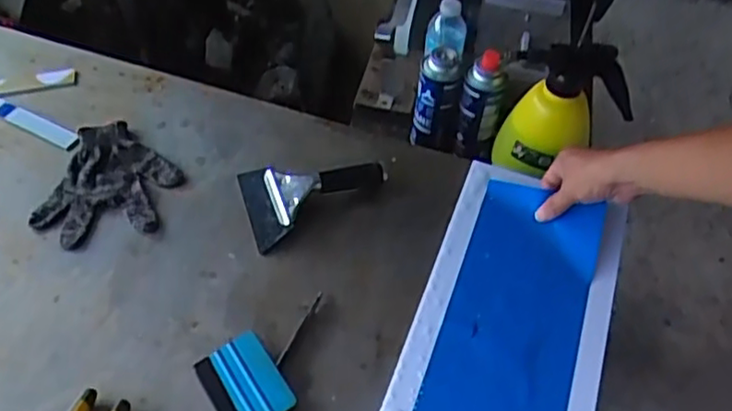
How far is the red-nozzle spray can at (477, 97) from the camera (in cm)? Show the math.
Edge pixels: (492, 48), (469, 158)
Real span ≈ 18.1 cm
Span in the image = √((492 − 469)² + (158 − 48)²) = 112 px
Focal length ≈ 680 px
Depth = focal length × real span ÷ span in the image = 680 × 18.1 ÷ 112 = 109.9 cm
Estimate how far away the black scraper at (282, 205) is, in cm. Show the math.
Edge pixels: (247, 215), (386, 174)
Real span ≈ 17.8 cm
Span in the image = √((386 − 247)² + (215 − 174)²) = 145 px
Depth = focal length × real span ÷ span in the image = 680 × 17.8 ÷ 145 = 83.5 cm
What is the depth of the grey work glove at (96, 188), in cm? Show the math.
Edge pixels: (131, 132), (64, 250)
Real span ≈ 16.7 cm
Span in the image = √((131 − 64)² + (250 − 132)²) = 136 px
Depth = focal length × real span ÷ span in the image = 680 × 16.7 ÷ 136 = 83.5 cm
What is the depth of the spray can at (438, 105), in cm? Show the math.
Edge pixels: (444, 46), (430, 148)
Real span ≈ 16.8 cm
Span in the image = √((444 − 430)² + (148 − 46)²) = 103 px
Depth = focal length × real span ÷ span in the image = 680 × 16.8 ÷ 103 = 110.9 cm
